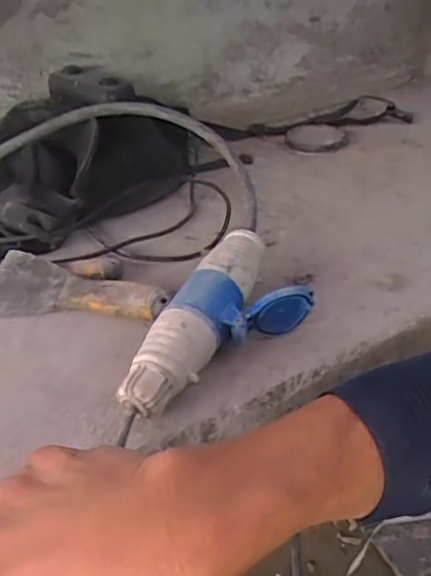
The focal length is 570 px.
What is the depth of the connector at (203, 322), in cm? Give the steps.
Edges: (116, 400), (264, 251)
True size ≈ 15.6 cm
Size in the image = √((264 − 116)² + (400 − 251)²) = 210 px
Distance from the camera = focal length × true size ÷ size in the image = 570 × 15.6 ÷ 210 = 42.3 cm
